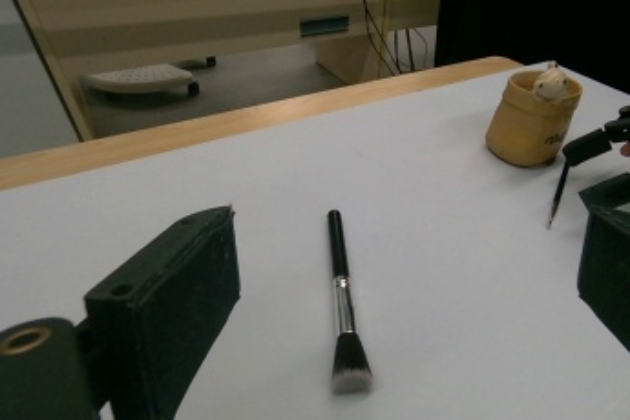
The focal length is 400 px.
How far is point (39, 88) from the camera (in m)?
1.14
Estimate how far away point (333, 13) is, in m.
1.54
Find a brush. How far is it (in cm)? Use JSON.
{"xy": [351, 373], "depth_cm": 21.9}
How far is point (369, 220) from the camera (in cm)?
33.9
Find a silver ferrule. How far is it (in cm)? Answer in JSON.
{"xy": [344, 307], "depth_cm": 25.8}
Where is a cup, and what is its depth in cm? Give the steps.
Location: (532, 119)
Edges: (499, 105), (567, 132)
Size in the image = √((567 - 499)² + (132 - 105)²) = 73 px
Actual size ≈ 7.4 cm
Distance from the camera = focal length × actual size / size in the image = 400 × 7.4 / 73 = 40.5 cm
